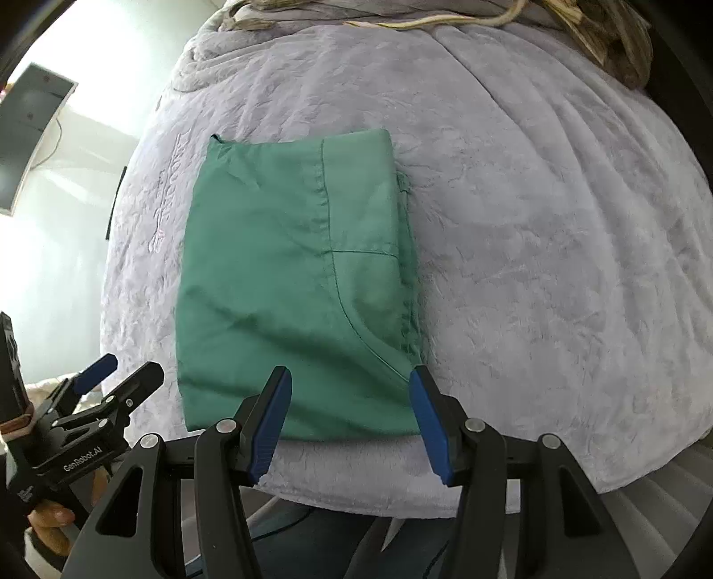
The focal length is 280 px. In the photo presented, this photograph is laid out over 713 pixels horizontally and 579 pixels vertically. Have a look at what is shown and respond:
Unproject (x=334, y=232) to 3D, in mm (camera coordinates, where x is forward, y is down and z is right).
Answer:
(206, -54, -11)

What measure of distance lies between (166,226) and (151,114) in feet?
1.479

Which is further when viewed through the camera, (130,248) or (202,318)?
(130,248)

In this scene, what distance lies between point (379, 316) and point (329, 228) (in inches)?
3.16

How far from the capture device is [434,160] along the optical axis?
236mm

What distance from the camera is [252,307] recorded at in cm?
21.6

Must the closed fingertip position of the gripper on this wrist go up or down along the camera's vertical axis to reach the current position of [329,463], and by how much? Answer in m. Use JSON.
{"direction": "down", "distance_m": 0.112}

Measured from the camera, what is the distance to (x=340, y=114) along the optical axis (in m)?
0.269

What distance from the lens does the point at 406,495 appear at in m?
0.198

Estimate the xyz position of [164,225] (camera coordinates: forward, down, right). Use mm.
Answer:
(342, -120, -290)

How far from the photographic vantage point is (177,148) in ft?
1.213

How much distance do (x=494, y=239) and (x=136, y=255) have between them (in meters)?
0.507

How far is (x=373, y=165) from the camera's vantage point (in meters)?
0.198

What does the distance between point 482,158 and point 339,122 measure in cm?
16.5

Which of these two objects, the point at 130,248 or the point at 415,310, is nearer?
the point at 415,310

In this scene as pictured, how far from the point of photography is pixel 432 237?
230 mm

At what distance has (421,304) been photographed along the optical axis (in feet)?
0.733

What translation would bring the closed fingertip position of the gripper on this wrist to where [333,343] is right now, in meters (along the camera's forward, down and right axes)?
(0.059, -0.008, -0.012)

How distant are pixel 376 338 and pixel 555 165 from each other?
10.51 inches

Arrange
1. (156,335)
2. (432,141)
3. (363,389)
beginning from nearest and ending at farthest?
1. (363,389)
2. (432,141)
3. (156,335)

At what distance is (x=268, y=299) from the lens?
0.696 feet

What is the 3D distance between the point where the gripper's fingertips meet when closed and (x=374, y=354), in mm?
51

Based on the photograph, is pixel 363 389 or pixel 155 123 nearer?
pixel 363 389

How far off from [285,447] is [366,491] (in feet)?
0.291

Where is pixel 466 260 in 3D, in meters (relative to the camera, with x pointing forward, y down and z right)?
(0.219, -0.036, 0.102)

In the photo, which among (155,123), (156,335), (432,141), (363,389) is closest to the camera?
(363,389)

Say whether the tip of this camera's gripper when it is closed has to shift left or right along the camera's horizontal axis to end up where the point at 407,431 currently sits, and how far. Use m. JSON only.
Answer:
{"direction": "right", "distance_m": 0.043}
